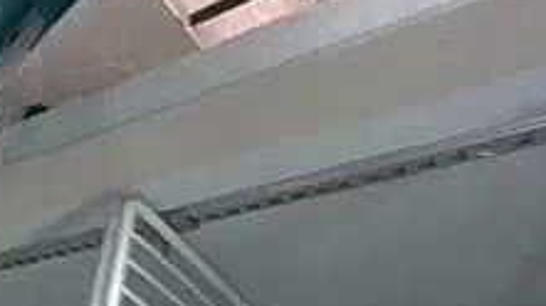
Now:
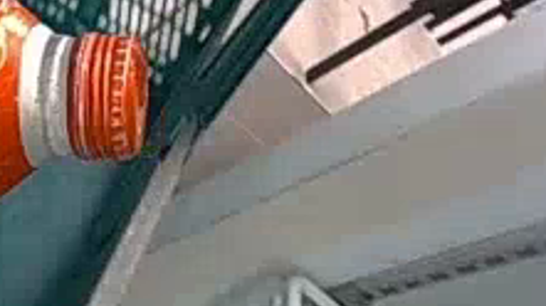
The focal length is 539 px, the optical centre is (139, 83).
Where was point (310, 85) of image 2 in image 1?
[192, 27]
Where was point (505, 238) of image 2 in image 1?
[310, 178]
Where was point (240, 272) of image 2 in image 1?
[85, 193]
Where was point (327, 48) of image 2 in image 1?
out of view
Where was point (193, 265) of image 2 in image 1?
[42, 183]
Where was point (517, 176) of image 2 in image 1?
[325, 127]
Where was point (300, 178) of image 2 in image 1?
[146, 111]
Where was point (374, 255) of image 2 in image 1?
[203, 185]
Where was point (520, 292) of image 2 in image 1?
[316, 224]
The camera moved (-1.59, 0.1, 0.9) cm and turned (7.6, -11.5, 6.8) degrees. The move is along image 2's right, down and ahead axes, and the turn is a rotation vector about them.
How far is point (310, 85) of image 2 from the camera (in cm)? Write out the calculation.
In image 1: (192, 27)
Lens distortion: small
Without the rotation = (192, 27) rotated by (-7.6, 11.5, -6.8) degrees = (301, 85)
Parallax in x = 301 - 310 = -9 px, too small to triangulate
Estimated depth: about 109.2 cm
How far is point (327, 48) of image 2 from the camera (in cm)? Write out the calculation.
In image 1: out of view, so can't triangulate
Estimated depth: about 128.4 cm
